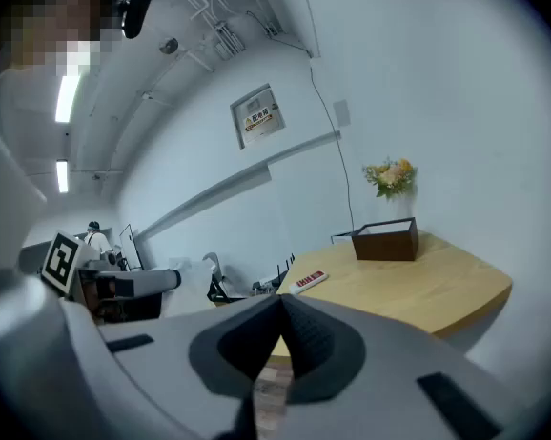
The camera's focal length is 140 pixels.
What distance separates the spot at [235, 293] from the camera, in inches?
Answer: That's 66.2in.
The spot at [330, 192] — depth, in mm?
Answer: Approximately 1091mm.
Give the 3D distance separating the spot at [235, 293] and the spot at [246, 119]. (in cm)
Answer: Straight line: 200.3cm.
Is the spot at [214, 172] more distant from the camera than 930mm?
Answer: yes
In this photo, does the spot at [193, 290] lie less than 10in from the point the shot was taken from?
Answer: yes
